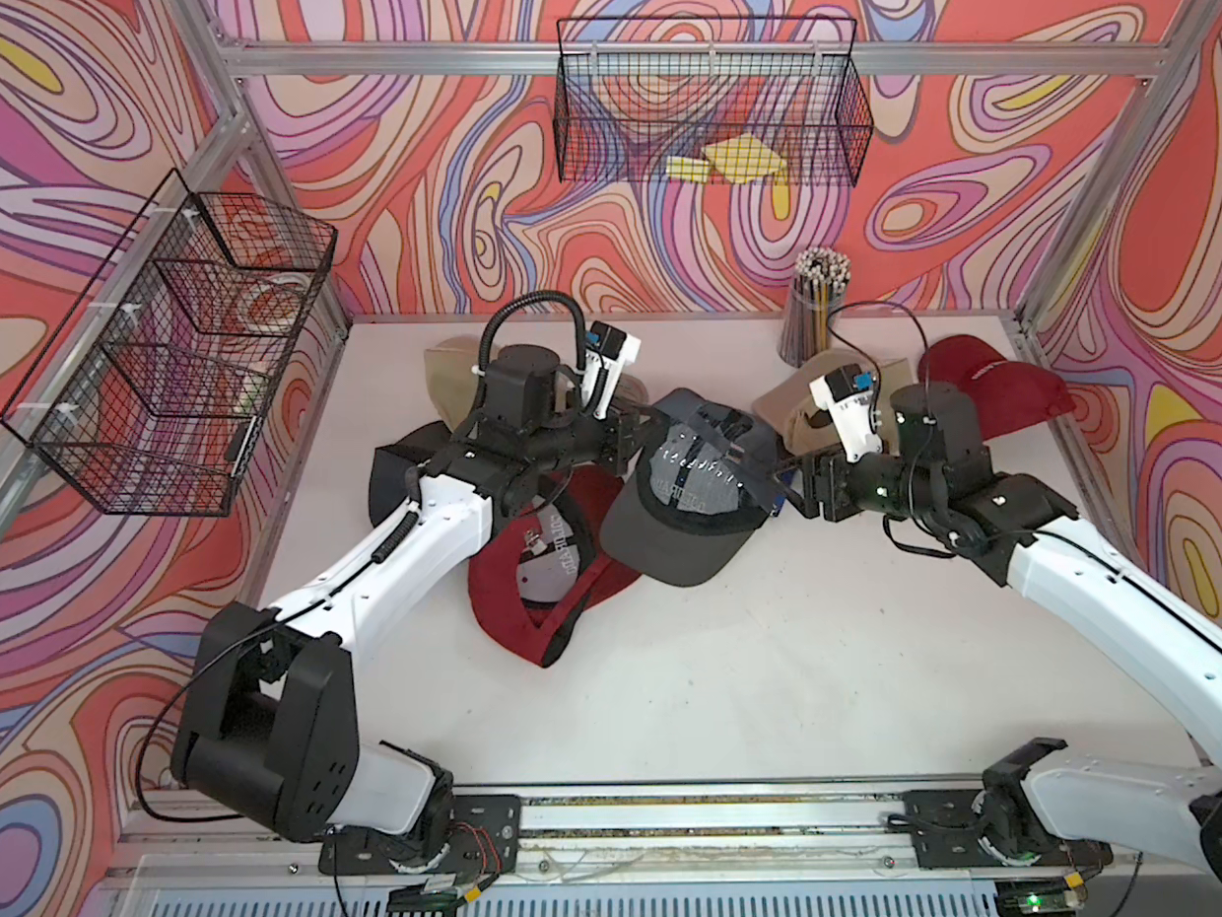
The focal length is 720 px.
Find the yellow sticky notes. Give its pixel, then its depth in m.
(739, 157), 0.923 m
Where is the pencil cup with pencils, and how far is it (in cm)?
(816, 296), 104.6 cm
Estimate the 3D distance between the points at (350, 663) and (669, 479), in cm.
54.2
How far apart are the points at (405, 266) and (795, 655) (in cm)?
84.2
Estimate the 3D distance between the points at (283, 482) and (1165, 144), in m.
1.32
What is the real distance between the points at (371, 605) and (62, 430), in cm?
39.2
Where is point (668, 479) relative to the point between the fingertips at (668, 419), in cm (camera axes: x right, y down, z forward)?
0.3, 8.3, 12.5
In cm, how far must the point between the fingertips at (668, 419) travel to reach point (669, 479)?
15.0
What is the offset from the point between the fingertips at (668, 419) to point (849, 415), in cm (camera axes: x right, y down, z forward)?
17.8, -0.8, -8.8
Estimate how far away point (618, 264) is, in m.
1.20
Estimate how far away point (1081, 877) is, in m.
0.72
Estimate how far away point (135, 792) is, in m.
0.42
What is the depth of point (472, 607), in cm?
85.5
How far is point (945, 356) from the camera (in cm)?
118.0
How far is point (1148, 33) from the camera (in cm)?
90.6
